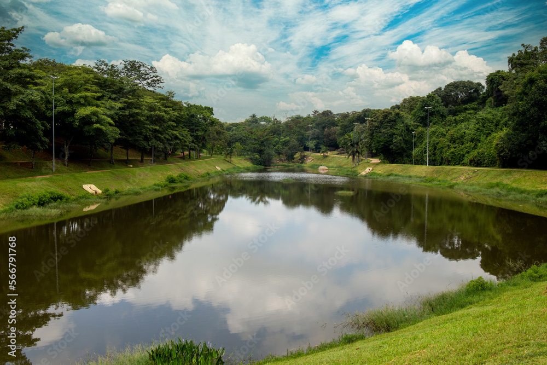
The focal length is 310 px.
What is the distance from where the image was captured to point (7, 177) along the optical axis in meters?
22.8

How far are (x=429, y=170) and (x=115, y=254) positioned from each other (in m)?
41.1

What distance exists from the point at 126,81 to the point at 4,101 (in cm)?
1900

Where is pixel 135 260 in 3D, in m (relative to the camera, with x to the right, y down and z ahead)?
(-5.59, 3.16, 12.45)

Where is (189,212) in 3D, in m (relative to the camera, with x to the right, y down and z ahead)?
(-6.30, 2.22, 22.98)

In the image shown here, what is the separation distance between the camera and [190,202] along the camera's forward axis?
27.1m

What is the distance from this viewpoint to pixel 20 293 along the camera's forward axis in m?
9.32

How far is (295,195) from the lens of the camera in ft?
109

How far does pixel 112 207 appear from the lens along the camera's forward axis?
22844mm

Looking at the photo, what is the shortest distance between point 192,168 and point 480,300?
1843 inches

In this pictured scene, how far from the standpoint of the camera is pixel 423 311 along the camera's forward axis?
8273mm

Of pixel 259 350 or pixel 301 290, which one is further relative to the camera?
pixel 301 290

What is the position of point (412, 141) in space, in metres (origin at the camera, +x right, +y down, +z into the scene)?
(24.38, -7.21, 53.84)

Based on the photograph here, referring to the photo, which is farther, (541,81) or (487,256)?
(541,81)

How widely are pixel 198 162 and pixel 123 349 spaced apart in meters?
51.0

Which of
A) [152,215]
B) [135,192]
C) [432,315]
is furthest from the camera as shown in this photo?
[135,192]

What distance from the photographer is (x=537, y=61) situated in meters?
38.0

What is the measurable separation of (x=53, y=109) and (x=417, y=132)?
51.9 meters

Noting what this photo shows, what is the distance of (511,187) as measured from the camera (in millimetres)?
26500

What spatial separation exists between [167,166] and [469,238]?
38.3 meters

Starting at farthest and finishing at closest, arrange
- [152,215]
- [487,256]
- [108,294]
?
[152,215], [487,256], [108,294]

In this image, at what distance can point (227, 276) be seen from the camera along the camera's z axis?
37.0 feet

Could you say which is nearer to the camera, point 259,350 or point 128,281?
point 259,350
